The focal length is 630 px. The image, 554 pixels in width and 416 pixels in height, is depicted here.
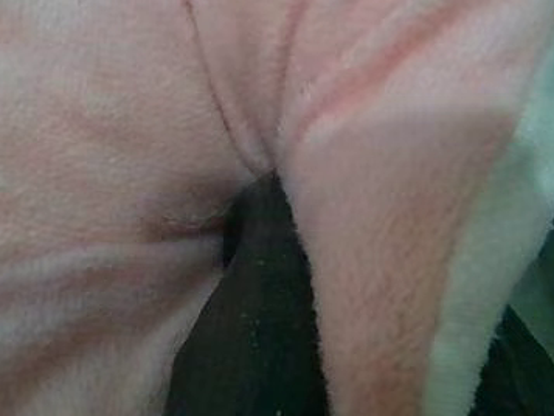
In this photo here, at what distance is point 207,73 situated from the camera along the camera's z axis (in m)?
0.10

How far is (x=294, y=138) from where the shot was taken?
0.08m

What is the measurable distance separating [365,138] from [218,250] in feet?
0.13

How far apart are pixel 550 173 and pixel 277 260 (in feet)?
0.10

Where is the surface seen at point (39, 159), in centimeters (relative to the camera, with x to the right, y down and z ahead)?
(-3.3, -0.7, 8.8)

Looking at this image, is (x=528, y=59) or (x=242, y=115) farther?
(x=242, y=115)

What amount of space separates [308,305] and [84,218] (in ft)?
0.13

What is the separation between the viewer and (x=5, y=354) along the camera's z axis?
80 millimetres

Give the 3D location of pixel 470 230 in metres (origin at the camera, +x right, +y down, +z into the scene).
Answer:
(0.019, 0.002, 0.061)

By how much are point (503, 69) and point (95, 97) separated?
2.22 inches

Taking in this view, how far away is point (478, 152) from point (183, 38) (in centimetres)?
5.2

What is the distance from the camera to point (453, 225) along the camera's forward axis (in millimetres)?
61

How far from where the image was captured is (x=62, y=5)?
94 mm

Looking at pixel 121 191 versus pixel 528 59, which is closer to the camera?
pixel 528 59

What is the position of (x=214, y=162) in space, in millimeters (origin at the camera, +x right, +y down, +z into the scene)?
(-9, -7, 96)

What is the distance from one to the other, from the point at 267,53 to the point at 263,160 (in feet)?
0.05

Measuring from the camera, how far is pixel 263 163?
0.309 ft

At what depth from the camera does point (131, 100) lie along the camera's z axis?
0.304 ft

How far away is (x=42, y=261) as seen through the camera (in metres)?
0.09

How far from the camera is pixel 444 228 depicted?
6.1 centimetres

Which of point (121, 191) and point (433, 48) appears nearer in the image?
point (433, 48)
